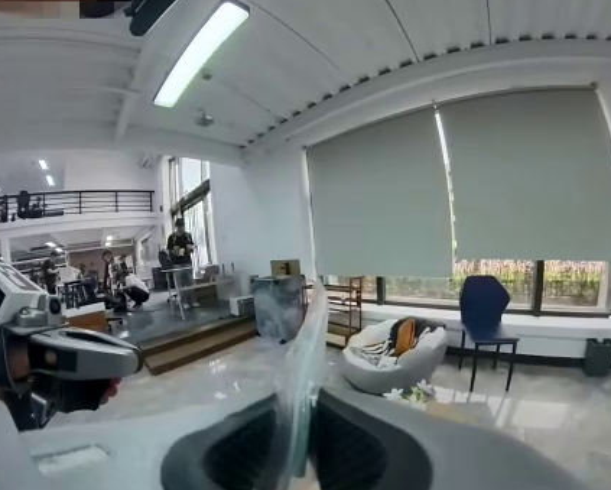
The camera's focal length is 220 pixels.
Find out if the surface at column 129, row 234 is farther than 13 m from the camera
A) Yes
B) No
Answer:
B)
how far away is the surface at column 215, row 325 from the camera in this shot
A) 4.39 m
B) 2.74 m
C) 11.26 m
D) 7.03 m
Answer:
B)
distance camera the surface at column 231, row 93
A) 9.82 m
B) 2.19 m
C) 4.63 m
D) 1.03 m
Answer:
B)
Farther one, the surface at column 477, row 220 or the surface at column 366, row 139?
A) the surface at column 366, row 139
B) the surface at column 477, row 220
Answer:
A)
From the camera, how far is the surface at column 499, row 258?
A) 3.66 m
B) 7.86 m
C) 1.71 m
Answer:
C)
